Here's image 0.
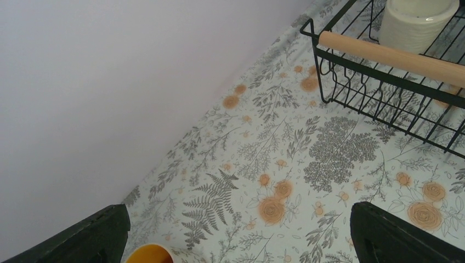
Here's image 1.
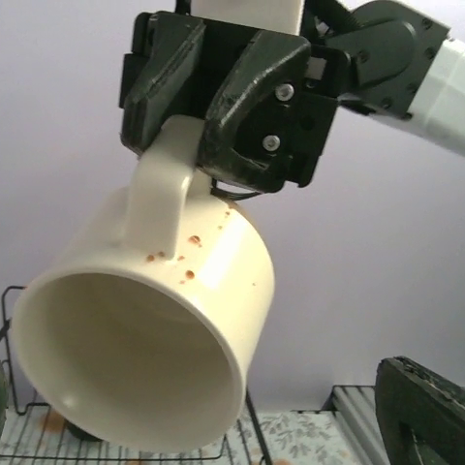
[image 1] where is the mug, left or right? left
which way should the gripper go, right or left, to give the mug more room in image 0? right
